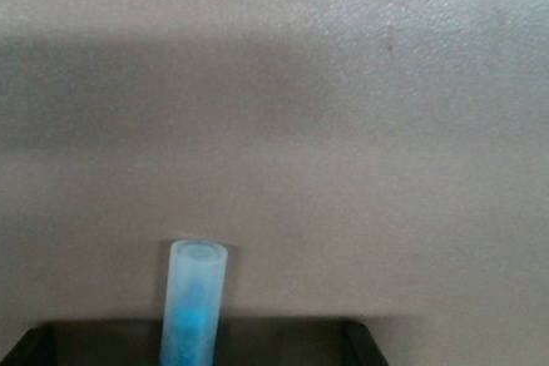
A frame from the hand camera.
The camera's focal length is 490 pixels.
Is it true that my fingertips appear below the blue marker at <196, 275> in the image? Yes.
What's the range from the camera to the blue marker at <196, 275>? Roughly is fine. Its depth is about 13 cm.
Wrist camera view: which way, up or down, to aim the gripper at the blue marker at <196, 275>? Up, toward the blue marker at <196, 275>.
